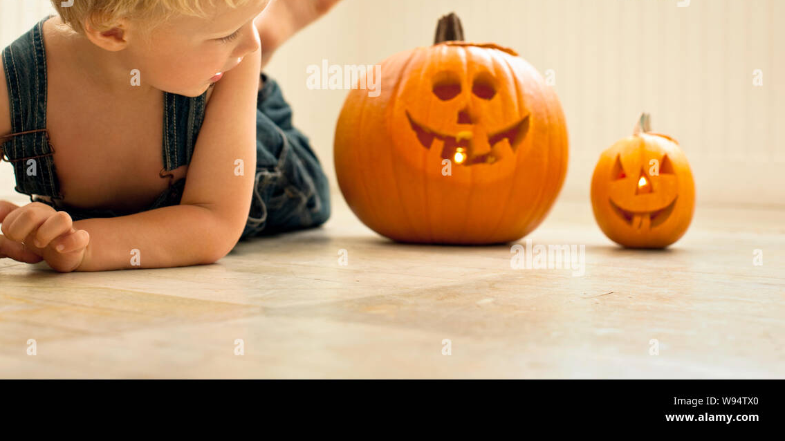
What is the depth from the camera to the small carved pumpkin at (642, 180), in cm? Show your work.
Edges: (643, 113), (642, 248)
True size across the line of sight ≈ 18.3 cm
Apparent size = √((643 - 642)² + (248 - 113)²) = 135 px
Focal length ≈ 870 px
Depth = focal length · true size / apparent size = 870 · 18.3 / 135 = 117.9 cm
